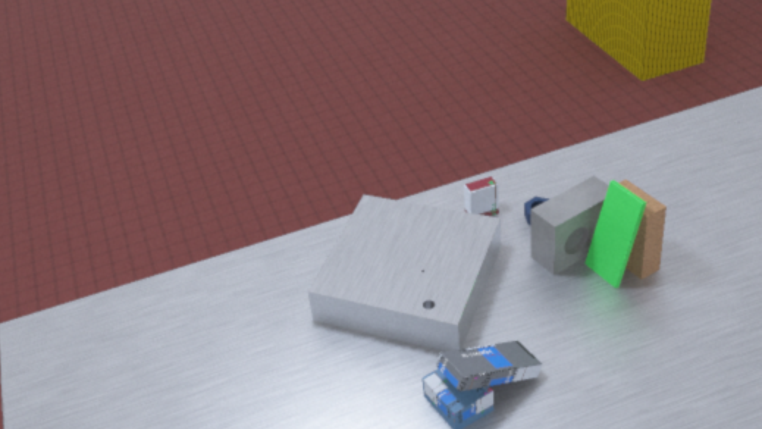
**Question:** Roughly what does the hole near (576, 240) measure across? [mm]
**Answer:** 41

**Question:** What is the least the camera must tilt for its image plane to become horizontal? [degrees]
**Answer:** 50

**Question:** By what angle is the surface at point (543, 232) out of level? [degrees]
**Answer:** 90

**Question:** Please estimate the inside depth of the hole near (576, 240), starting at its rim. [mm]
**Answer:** 9

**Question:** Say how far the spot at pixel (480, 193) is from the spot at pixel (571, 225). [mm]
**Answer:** 144

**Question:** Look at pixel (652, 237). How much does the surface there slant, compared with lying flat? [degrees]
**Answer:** 90

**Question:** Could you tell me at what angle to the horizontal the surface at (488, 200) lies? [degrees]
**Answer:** 90

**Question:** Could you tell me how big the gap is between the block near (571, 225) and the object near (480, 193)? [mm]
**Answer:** 91

